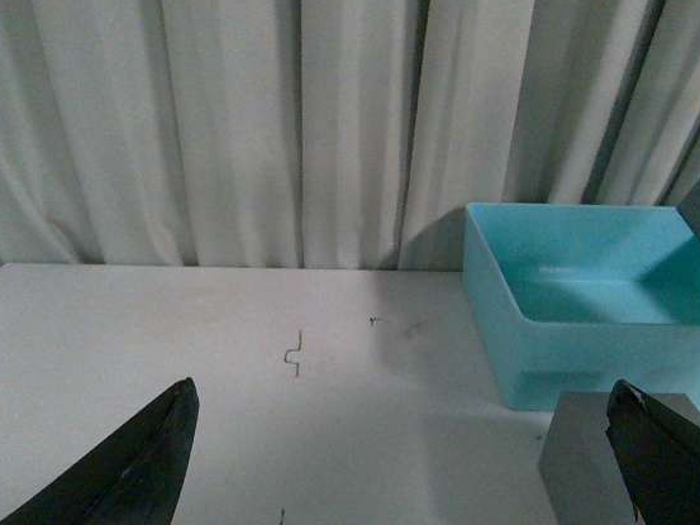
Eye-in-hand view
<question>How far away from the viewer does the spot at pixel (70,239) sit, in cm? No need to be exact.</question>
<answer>About 64 cm</answer>
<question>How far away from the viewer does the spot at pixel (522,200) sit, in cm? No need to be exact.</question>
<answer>About 61 cm</answer>
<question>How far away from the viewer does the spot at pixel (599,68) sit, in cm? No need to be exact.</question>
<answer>About 51 cm</answer>
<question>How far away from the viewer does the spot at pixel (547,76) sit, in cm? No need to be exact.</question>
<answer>About 53 cm</answer>
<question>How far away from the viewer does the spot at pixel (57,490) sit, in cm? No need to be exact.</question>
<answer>About 7 cm</answer>
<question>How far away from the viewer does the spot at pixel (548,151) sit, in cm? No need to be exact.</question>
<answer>About 58 cm</answer>
